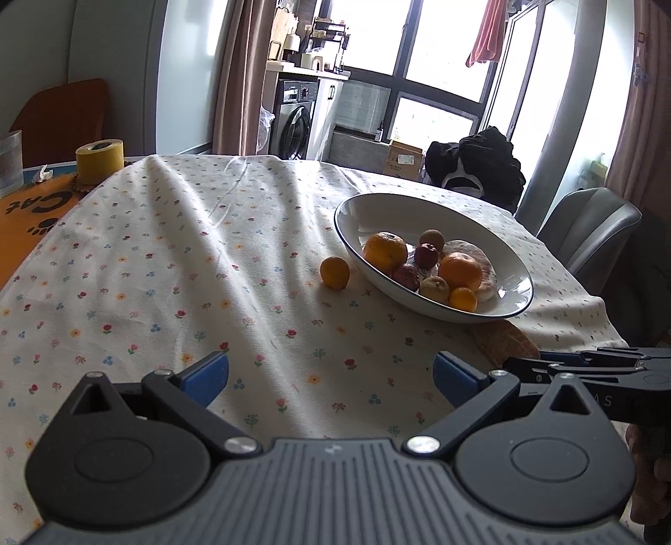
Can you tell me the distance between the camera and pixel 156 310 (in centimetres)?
20.0

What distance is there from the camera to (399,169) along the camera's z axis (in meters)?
2.407

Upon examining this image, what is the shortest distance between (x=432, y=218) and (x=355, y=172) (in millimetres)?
214

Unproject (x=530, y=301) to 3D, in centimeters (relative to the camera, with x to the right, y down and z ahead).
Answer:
(17.5, 1.9, 23.5)

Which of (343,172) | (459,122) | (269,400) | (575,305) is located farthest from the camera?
(459,122)

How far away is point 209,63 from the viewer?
851 mm

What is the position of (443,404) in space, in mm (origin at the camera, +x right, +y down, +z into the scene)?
(74, 83, 187)

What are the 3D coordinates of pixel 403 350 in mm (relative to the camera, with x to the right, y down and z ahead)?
(52, 52, 219)

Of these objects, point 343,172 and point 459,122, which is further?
point 459,122

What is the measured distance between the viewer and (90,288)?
19.5 centimetres

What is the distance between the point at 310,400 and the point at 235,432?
11.7cm

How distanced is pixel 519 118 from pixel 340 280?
2.019 meters

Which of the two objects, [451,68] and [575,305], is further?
[451,68]

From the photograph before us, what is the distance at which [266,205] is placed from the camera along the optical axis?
0.359 metres

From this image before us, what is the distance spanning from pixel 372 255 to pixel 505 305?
0.430ft

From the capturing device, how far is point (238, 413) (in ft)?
0.518

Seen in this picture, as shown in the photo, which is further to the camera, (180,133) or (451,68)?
(451,68)

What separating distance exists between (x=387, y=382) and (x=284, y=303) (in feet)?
0.320

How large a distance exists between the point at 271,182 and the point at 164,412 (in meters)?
0.390

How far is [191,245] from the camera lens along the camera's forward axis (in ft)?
0.836

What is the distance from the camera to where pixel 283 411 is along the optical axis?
0.520 feet

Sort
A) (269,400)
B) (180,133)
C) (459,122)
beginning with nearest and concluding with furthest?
(269,400) → (180,133) → (459,122)

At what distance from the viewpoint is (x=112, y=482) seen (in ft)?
0.129
